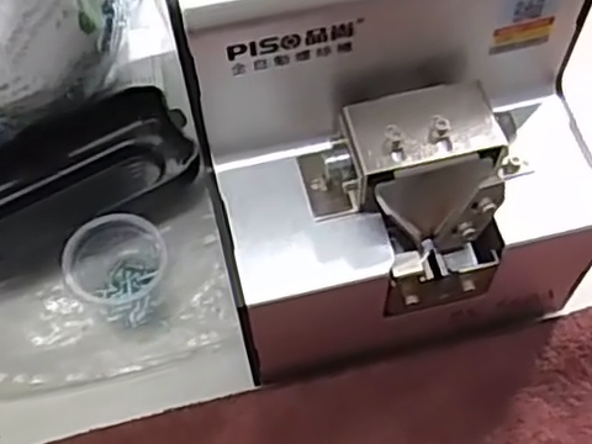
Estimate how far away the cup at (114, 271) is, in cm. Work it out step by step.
Opposite edges: (118, 213), (119, 327)
Real span ≈ 4.5 cm
Span in pixels = sqrt((119 - 118)^2 + (327 - 213)^2) = 114 px
Focal length ≈ 790 px
Distance from the camera = focal length * real span / span in pixels = 790 * 4.5 / 114 = 31.2 cm
